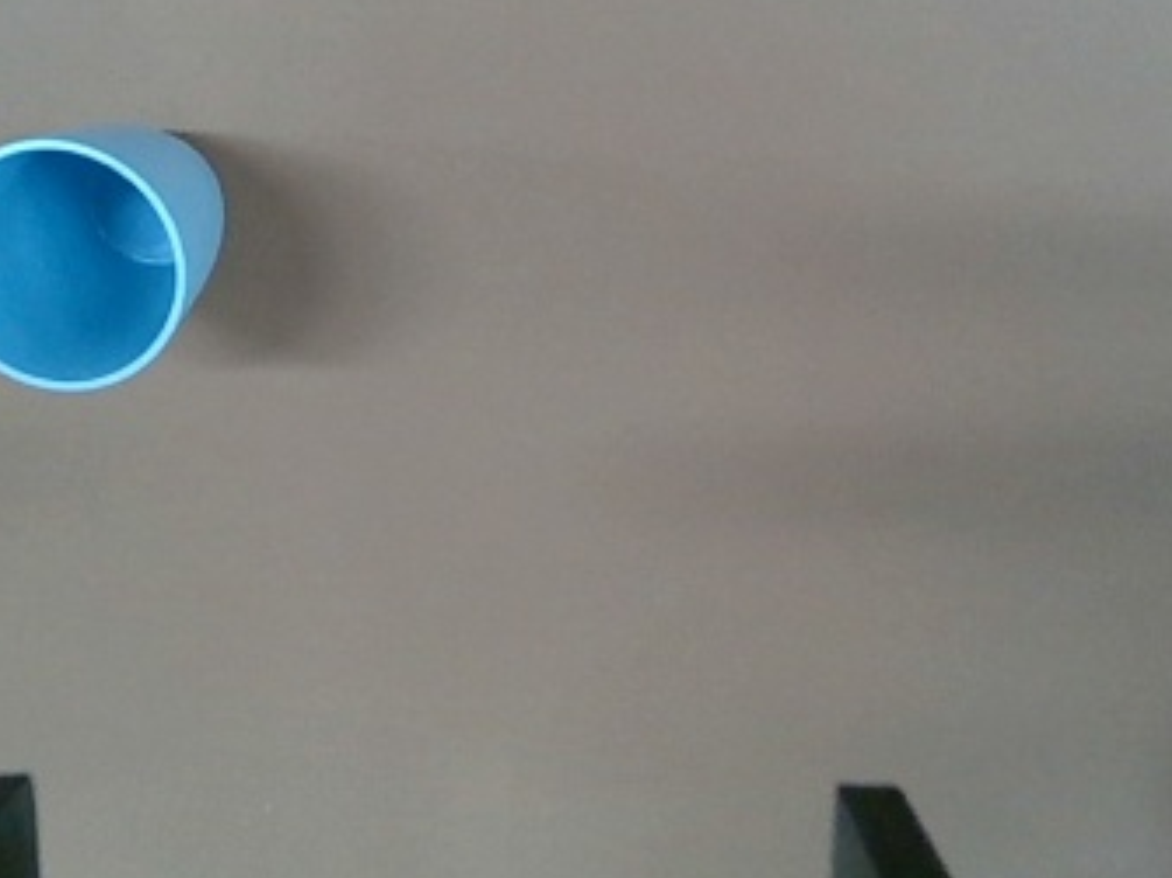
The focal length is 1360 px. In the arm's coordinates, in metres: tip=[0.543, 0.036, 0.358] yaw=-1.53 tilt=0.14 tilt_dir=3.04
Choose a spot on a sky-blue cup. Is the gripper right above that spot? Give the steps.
Sky-blue cup: pixel (75, 246)
Where the gripper would land: (516, 243)
Error right in the picture ~ -0.160 m
Error up in the picture ~ 0.006 m
Picture right, in the arm's axes = (cos(yaw), sin(yaw)) = (cos(-1.53), sin(-1.53)) = (0.041, -0.999)
Picture up, in the arm's axes = (-sin(yaw), cos(yaw)) = (0.999, 0.041)
Move = error right * picture right + error up * picture up = -0.160 * (0.041, -0.999) + 0.006 * (0.999, 0.041) = (-0.001, 0.160) m
Target = tip + move = (0.543, 0.036) + (-0.001, 0.160) = (0.542, 0.196) m
Distance to move = sqrt((-0.001)**2 + 0.160**2) = 0.160 m
Lined up (within 0.02 m)? 0.160 >= 0.02, so no
